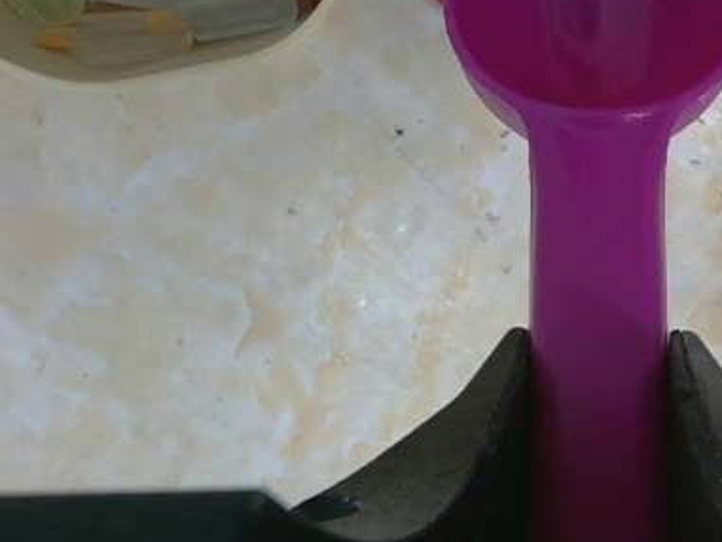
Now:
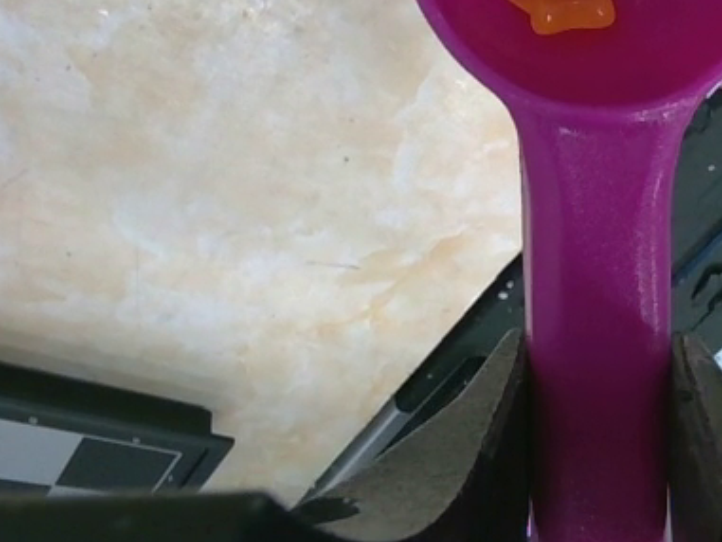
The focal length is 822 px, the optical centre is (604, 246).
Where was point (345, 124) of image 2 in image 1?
out of view
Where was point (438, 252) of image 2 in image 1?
out of view
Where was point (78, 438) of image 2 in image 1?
out of view
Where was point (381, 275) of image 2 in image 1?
out of view
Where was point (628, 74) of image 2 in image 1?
moved
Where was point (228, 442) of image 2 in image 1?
out of view
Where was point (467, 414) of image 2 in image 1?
on the gripper
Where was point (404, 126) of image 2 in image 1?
out of view
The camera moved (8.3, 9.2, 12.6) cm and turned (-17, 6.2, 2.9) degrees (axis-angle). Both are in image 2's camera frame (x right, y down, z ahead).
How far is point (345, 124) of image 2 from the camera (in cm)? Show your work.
Same point in image 1: out of view, so can't triangulate
Depth ~ 26.7 cm
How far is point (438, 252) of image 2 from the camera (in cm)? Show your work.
Same point in image 1: out of view, so can't triangulate
Depth ~ 31.4 cm
